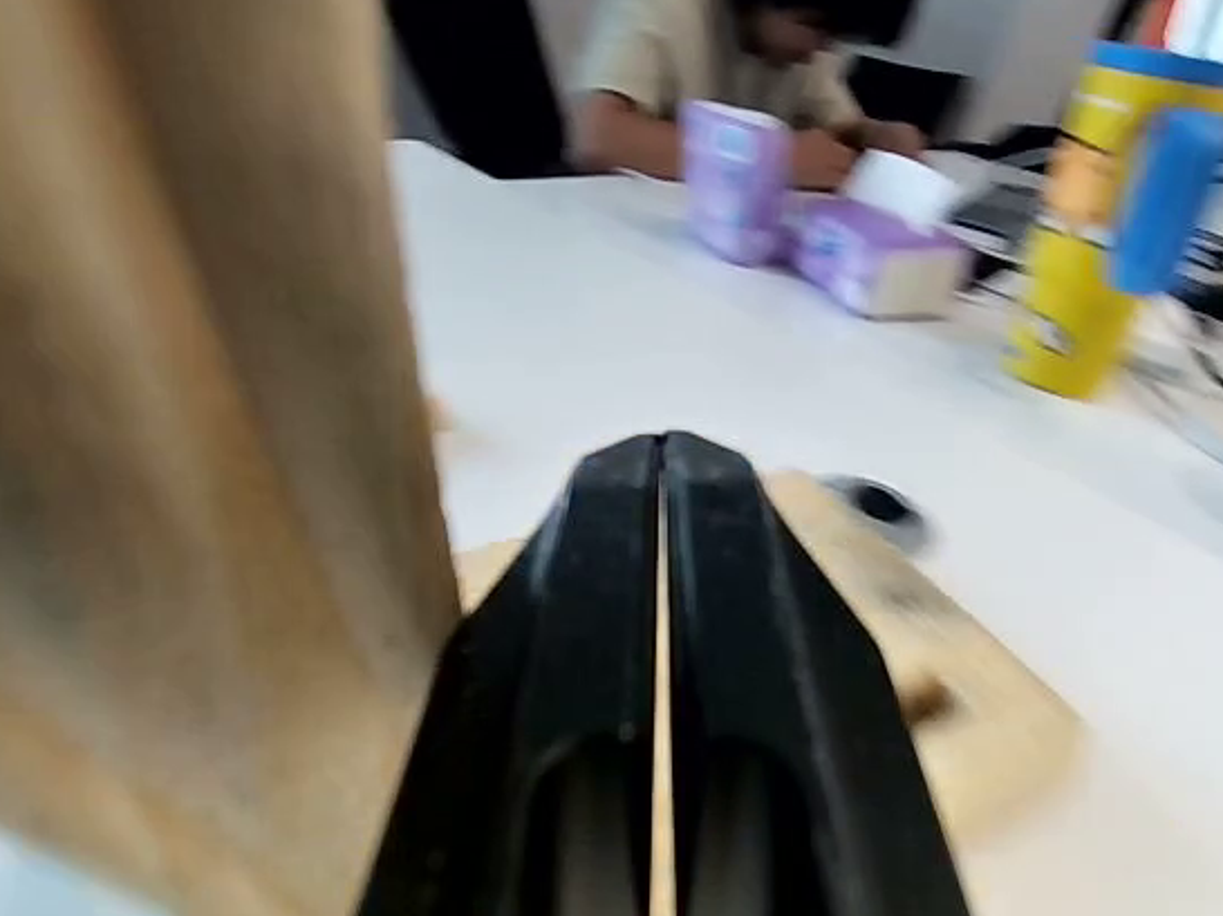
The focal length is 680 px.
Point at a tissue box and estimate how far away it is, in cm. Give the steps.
Pixel: (888, 269)
Endpoints: (797, 238), (955, 290)
Span in pixels = sqrt((955 - 797)^2 + (290 - 238)^2) = 166 px
True span ≈ 14.0 cm
Depth = focal length * true span / span in pixels = 680 * 14.0 / 166 = 57.3 cm
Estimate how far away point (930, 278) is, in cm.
54.5
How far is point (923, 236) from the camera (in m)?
0.557
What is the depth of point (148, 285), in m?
0.063
